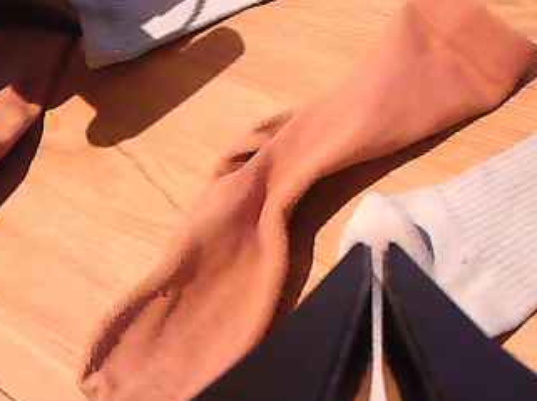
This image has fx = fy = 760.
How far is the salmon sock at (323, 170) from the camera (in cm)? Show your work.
Actual size ≈ 24.1 cm
Opposite edges: (91, 400), (486, 10)
Size in pixels = √((486 − 91)² + (400 − 10)²) = 555 px
Distance from the camera = focal length × actual size / size in pixels = 760 × 24.1 / 555 = 33.0 cm
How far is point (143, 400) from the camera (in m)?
0.302
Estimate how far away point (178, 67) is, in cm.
41.2
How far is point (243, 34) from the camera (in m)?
0.420
